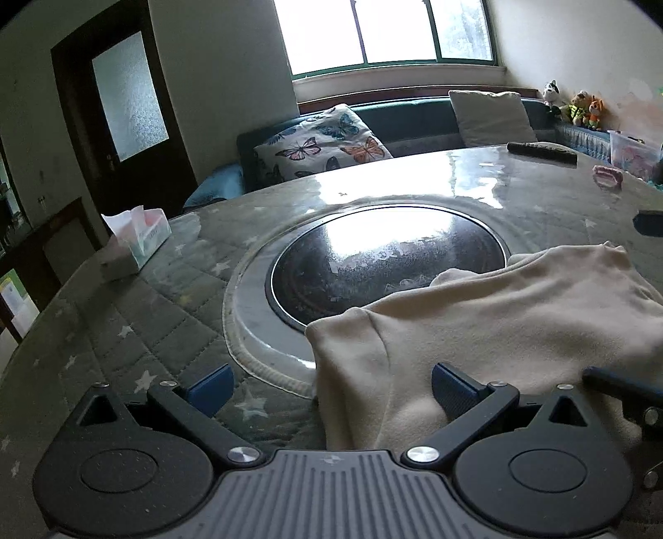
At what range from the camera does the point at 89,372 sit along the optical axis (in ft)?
0.742

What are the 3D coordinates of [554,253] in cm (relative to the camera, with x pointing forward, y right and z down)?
(19.5, 17.3, -3.1)

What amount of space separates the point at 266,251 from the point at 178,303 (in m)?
0.116

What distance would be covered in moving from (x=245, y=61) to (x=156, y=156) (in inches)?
36.24

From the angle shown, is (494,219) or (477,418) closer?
(477,418)

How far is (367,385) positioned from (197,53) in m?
2.093

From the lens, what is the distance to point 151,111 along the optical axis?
1.737 meters

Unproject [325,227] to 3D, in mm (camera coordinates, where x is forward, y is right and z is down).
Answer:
(364, -9, -77)

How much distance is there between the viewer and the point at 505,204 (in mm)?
331

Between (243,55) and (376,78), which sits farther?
(376,78)

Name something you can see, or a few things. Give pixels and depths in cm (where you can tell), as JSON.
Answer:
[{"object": "dark round inset", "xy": [389, 257], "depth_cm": 28.6}, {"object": "window", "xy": [389, 30]}, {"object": "glossy tabletop", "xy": [414, 182], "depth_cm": 43.8}]

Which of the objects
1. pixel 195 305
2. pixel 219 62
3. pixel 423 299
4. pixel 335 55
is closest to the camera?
pixel 423 299

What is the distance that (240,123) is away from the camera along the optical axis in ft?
5.426

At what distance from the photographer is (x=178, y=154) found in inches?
67.60

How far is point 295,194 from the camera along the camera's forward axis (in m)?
0.489

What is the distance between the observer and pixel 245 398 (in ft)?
0.597

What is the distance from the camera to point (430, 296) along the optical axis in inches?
7.50

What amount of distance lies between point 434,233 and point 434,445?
0.901 ft
